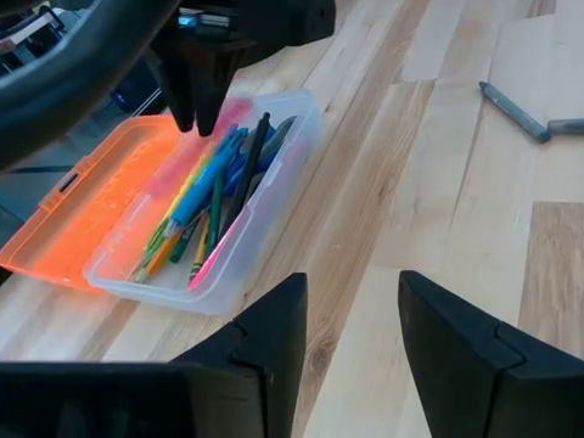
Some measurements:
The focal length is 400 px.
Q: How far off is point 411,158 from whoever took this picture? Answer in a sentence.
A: The camera sees point 411,158 at a depth of 0.290 meters.
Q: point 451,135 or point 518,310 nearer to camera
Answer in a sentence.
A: Comparing point 451,135 with point 518,310, the nearer to the camera is point 518,310.
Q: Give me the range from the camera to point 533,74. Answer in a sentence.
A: Along the camera's viewing axis, point 533,74 is 0.294 meters out.
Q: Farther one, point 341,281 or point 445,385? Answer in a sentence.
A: Out of point 341,281 and point 445,385, the one further from the camera is point 341,281.
